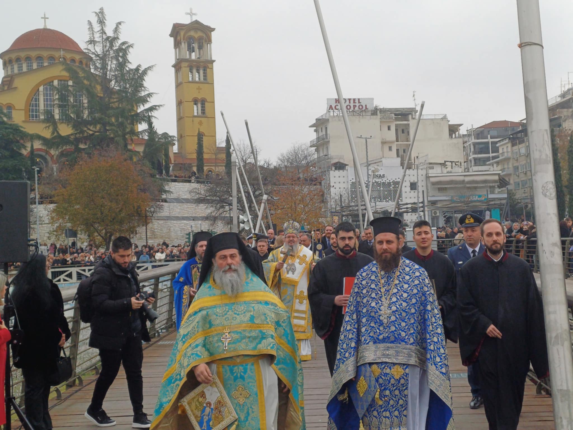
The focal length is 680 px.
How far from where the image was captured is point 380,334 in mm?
4891

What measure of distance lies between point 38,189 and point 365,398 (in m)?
55.3

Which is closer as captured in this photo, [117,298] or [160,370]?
[117,298]

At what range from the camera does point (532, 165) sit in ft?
11.8

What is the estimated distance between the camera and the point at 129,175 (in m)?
46.8

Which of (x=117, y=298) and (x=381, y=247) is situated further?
(x=117, y=298)

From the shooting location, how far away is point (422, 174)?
7050 cm

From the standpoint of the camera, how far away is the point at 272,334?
16.2 feet

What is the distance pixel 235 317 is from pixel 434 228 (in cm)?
3060

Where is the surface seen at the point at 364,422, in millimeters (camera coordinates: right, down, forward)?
(573, 1517, 4980)

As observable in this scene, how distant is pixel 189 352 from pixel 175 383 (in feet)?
0.82

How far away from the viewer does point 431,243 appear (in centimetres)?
701

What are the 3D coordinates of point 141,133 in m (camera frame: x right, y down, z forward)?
(-11.92, -6.66, 55.94)

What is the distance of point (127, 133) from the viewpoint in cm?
5506

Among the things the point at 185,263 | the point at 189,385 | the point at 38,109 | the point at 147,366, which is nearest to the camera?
the point at 189,385

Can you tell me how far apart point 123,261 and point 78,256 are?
28.4 m

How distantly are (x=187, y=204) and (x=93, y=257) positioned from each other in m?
32.6

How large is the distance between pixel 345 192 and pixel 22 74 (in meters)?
38.3

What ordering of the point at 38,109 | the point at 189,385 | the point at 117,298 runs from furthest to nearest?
the point at 38,109 → the point at 117,298 → the point at 189,385

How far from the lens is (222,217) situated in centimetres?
6209

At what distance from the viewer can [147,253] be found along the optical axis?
3450 cm

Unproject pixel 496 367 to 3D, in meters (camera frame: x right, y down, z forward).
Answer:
(1.71, 1.24, 5.56)
